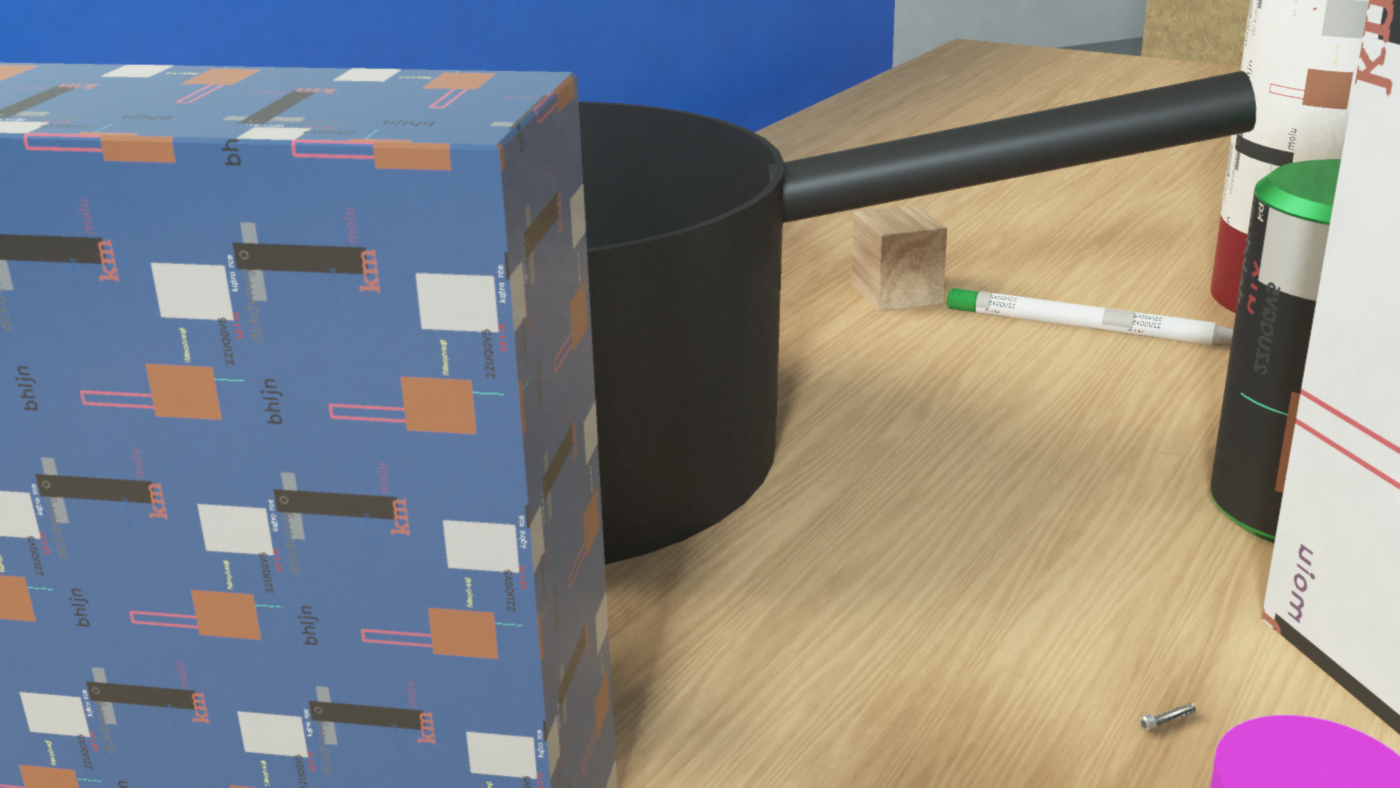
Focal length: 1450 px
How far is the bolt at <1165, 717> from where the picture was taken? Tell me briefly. Roughly 41.3 centimeters.
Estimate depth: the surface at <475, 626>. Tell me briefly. 30.0 centimeters from the camera.
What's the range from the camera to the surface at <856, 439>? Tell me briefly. Maybe 58.0 centimeters.
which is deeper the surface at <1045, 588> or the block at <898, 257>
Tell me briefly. It's the block at <898, 257>.
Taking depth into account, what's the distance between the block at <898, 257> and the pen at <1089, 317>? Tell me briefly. Looks like 9.3 centimeters.
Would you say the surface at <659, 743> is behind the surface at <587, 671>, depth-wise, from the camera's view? yes
